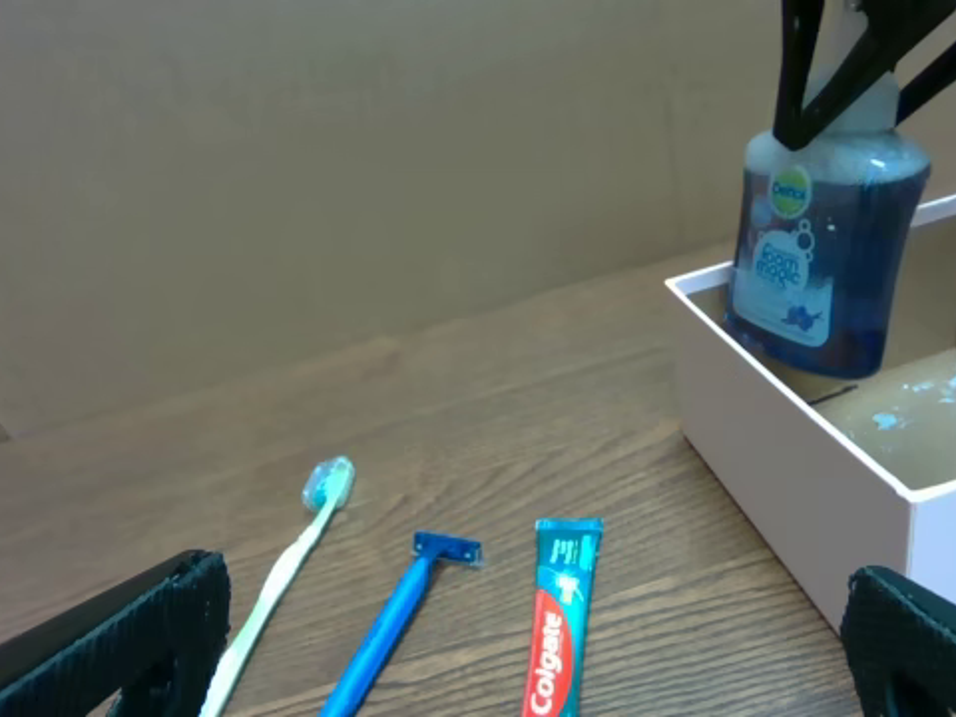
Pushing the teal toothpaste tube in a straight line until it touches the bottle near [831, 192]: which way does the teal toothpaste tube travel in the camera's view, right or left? right
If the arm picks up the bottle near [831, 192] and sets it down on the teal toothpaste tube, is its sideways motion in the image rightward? no
